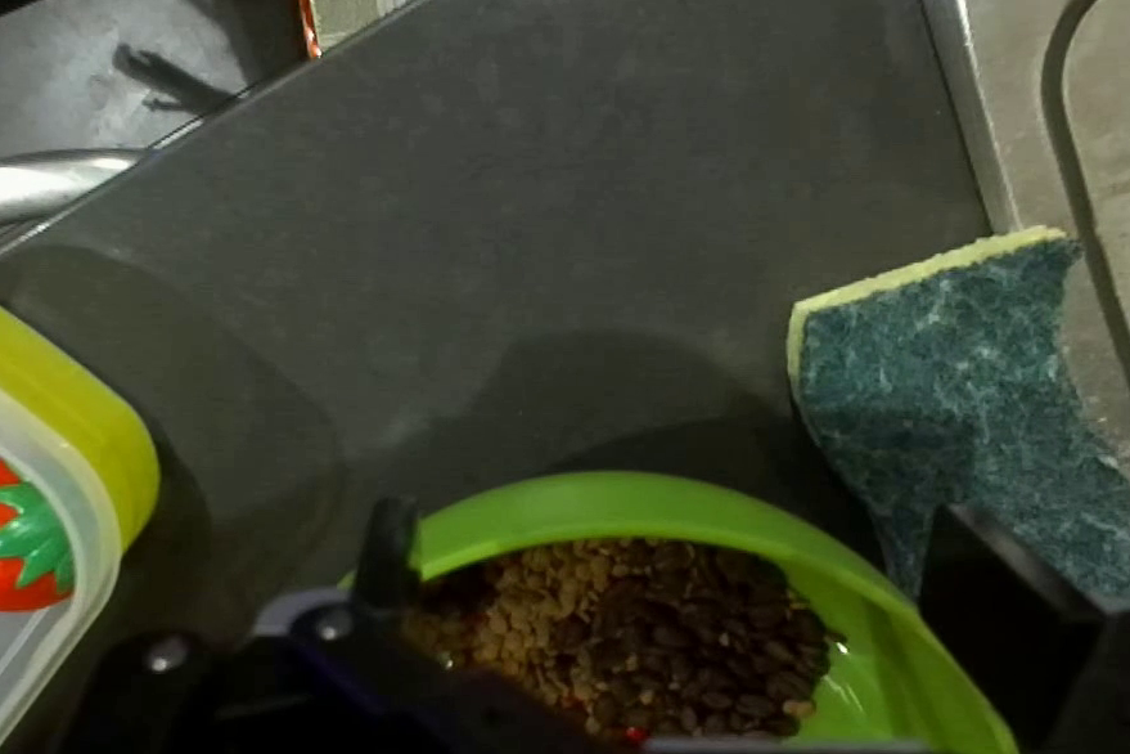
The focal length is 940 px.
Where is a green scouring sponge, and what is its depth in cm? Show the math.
Position in the image: (932, 387)
Endpoints: (840, 473), (1082, 414)
Size in the image = √((1082 - 840)² + (473 - 414)²) = 249 px
True size ≈ 6.2 cm
Distance from the camera = focal length × true size / size in the image = 940 × 6.2 / 249 = 23.4 cm
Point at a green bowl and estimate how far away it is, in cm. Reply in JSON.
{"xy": [897, 692], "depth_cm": 23.5}
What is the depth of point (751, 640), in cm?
26.0
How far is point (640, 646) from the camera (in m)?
0.27
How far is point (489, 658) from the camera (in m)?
0.27
